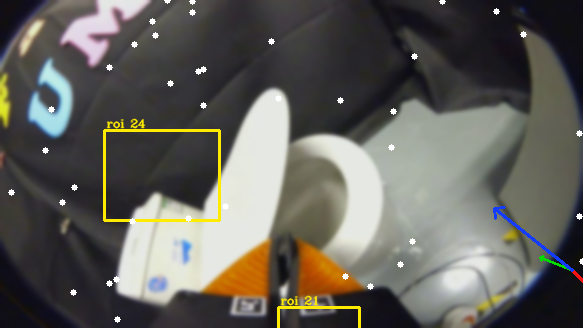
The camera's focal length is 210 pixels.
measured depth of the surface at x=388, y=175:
0.771 metres.
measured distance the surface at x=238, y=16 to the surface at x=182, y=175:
0.690 metres.
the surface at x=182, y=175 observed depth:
0.736 metres.
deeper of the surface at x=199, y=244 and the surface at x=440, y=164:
The surface at x=440, y=164.
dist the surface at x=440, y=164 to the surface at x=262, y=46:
0.800 metres.
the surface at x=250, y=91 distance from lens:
0.645 metres.
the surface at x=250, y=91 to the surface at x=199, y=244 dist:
0.556 metres.
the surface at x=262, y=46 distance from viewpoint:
0.565 metres.
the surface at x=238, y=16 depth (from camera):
0.478 metres.
